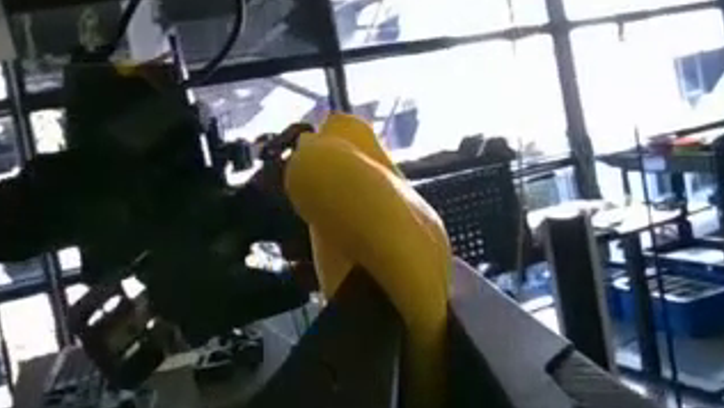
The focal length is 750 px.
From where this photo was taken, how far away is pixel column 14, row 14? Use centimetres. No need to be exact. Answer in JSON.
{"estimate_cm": 323}
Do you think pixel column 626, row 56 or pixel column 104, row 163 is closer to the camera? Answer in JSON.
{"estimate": "pixel column 104, row 163"}
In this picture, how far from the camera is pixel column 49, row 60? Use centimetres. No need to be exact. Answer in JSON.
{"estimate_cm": 331}
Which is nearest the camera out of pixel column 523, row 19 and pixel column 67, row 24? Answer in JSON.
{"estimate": "pixel column 67, row 24"}
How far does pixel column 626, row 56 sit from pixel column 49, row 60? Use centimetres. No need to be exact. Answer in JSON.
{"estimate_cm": 344}
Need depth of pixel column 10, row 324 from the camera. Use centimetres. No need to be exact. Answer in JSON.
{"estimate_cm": 328}
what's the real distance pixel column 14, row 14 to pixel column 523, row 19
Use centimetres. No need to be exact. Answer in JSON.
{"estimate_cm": 278}
